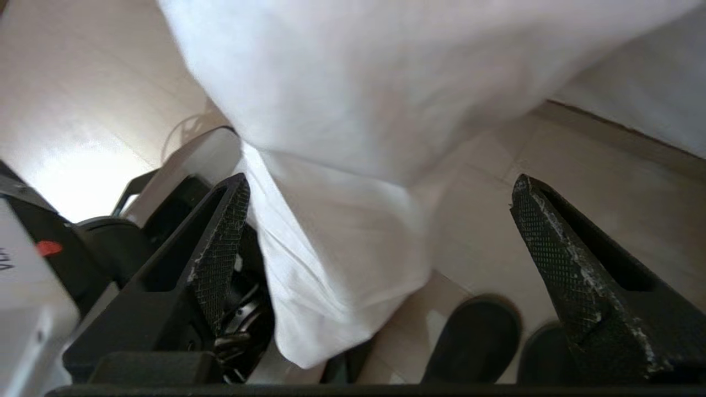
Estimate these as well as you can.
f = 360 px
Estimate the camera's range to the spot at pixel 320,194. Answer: ~12.3 centimetres
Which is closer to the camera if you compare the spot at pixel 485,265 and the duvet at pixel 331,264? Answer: the duvet at pixel 331,264
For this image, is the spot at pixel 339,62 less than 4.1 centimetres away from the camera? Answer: no
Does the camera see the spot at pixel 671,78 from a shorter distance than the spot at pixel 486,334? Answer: yes
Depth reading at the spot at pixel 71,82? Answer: ~128.2 centimetres
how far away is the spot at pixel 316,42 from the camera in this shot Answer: ~9.5 centimetres
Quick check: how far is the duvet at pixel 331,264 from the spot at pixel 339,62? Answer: ~7.9 centimetres
